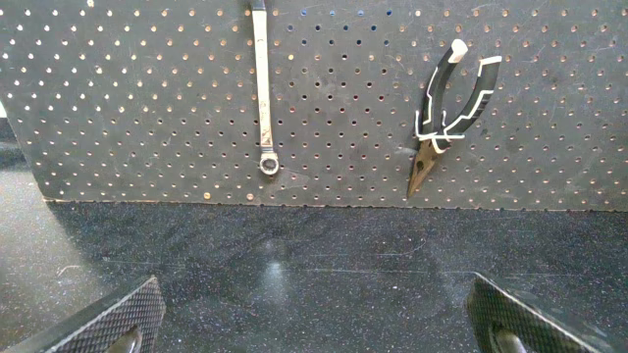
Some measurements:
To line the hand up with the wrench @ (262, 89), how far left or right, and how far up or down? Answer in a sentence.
To aim the arm at the wrench @ (262, 89), jog it 6.1 cm to the left and 1.1 cm up.
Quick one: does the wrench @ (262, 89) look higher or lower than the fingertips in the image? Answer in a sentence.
In the image, the wrench @ (262, 89) appears higher than the fingertips.
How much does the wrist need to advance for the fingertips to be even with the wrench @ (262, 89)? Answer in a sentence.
Projected onto the approach axis, the distance from the fingertips to the wrench @ (262, 89) comes to 24.6 cm.
